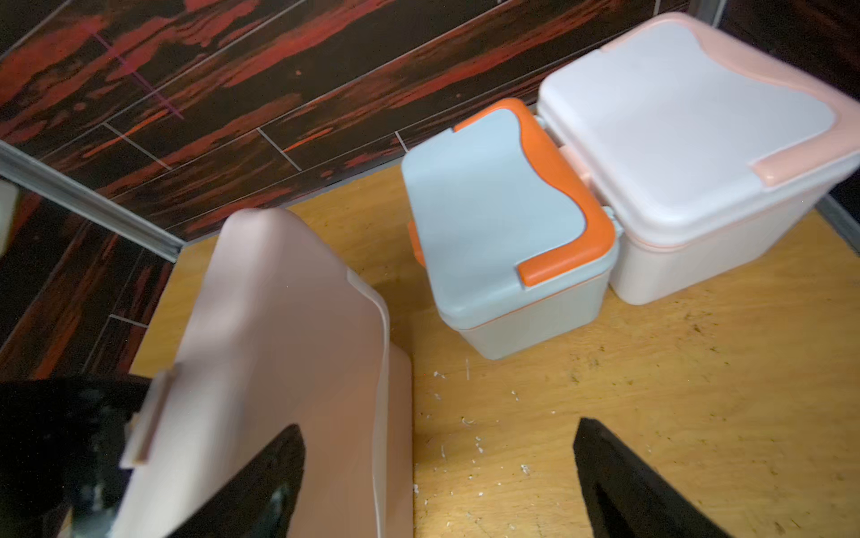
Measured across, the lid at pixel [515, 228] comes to 14.2 cm.
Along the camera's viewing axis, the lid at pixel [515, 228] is 24.4 cm out.
